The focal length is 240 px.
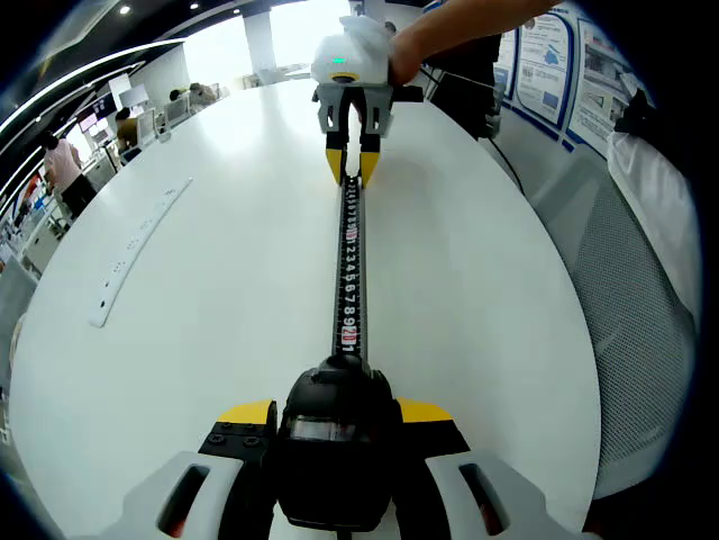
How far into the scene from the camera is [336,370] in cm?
9.1

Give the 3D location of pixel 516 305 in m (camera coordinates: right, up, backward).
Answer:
(0.161, -0.020, -0.184)

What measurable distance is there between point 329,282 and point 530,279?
0.695ft

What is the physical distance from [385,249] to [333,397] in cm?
16.9

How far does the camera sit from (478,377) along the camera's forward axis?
0.152m

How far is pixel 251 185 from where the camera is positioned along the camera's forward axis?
0.997ft

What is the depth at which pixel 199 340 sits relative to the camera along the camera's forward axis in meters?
0.173

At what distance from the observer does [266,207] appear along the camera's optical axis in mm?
268

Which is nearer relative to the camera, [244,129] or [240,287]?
[240,287]

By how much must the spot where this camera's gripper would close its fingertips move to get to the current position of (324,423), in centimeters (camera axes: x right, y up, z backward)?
(-1.1, 1.2, 4.6)

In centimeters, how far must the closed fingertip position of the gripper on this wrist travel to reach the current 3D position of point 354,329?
5.9

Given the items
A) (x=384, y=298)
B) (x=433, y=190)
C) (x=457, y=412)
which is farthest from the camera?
(x=433, y=190)

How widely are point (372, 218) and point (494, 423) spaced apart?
0.740 feet

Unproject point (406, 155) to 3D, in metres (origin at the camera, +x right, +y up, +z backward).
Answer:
(0.099, 0.211, -0.344)

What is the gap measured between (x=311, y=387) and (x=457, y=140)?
21.46 inches

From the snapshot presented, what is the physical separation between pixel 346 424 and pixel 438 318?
0.444 ft

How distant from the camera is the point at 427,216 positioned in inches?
9.90

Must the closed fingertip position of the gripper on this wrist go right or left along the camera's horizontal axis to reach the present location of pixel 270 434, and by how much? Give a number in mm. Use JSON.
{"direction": "left", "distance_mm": 31}

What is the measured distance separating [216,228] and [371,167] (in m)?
0.198

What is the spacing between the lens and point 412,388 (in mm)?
151

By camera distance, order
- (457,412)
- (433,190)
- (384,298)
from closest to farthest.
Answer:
(457,412), (384,298), (433,190)

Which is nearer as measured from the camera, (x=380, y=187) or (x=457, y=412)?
(x=457, y=412)

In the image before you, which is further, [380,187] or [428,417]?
[380,187]

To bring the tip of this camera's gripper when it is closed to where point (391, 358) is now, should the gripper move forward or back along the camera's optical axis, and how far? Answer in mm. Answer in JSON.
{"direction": "forward", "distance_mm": 50}

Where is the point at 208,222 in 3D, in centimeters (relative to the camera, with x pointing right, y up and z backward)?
(-17.4, 7.9, -26.2)

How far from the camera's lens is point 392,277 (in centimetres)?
20.5

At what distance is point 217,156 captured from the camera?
38.8 cm
